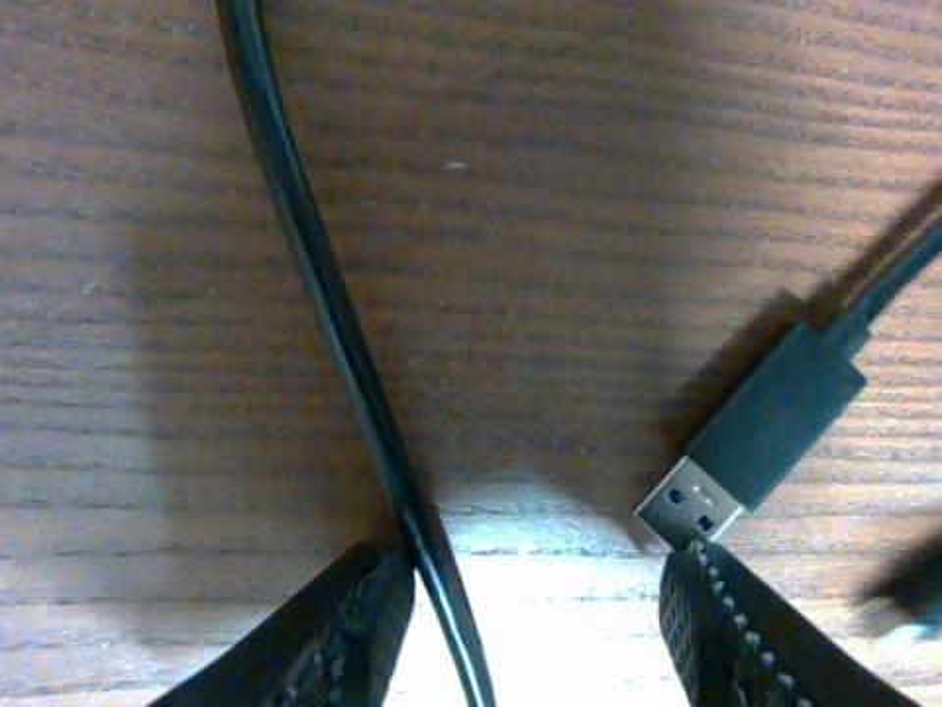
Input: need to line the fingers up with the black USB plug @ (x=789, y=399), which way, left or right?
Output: Right
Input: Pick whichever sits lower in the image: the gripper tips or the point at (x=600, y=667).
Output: The point at (x=600, y=667)
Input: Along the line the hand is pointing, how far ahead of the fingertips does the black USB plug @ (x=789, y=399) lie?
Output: Roughly 16 millimeters
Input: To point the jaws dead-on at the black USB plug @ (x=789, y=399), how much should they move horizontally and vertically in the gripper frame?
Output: Right 40 millimeters and up 22 millimeters
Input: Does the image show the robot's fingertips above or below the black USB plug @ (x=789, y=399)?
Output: Below
